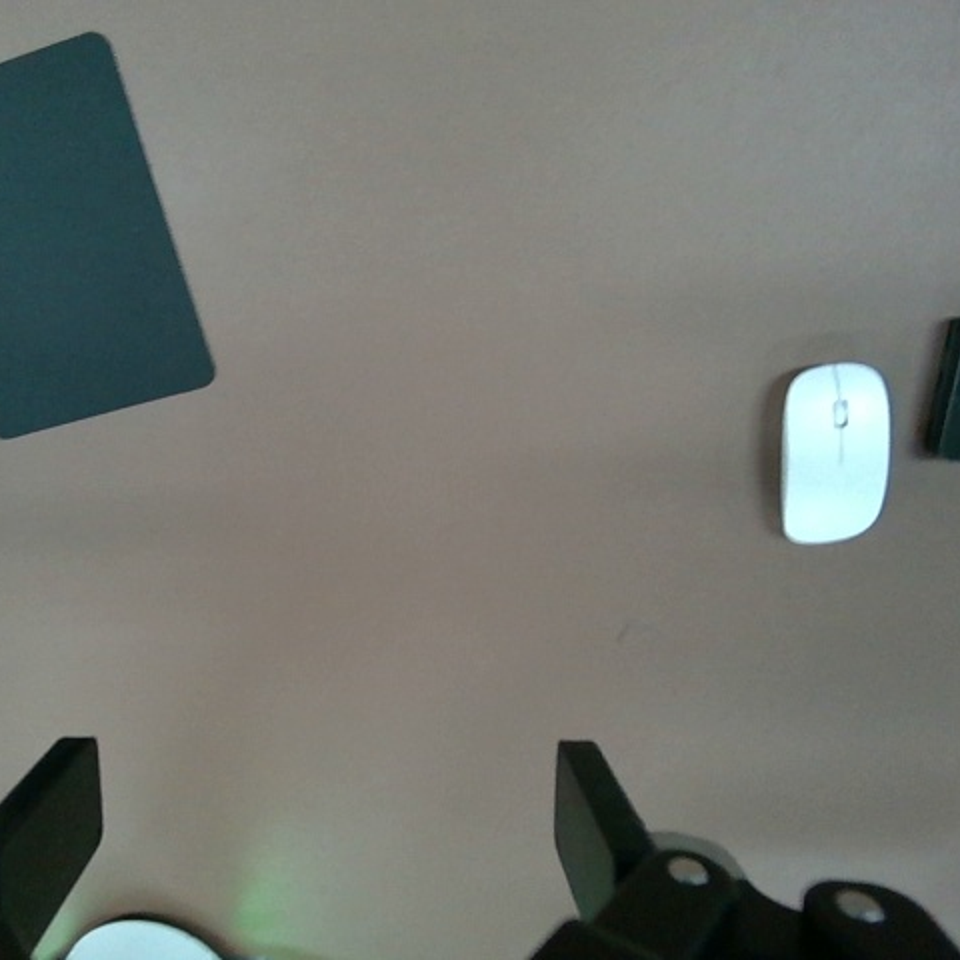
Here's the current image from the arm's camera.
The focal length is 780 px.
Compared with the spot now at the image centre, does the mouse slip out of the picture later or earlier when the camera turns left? earlier
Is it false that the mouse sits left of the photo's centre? yes
